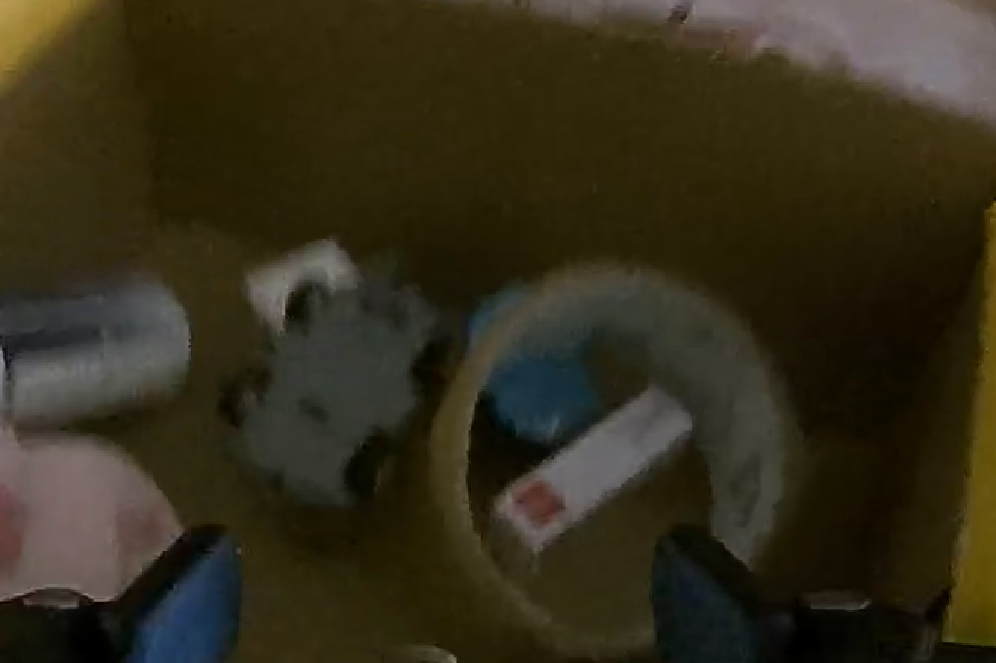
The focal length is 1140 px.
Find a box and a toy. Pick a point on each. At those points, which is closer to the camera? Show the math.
Box: at (174, 96), depth ≈ 31.9 cm
Toy: at (326, 410), depth ≈ 26.3 cm
Compare the depths: 26.3 < 31.9
Answer: toy
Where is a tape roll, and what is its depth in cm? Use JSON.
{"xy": [687, 342], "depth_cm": 26.6}
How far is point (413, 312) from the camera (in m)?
0.275
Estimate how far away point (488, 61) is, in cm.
26.5
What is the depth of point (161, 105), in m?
0.325
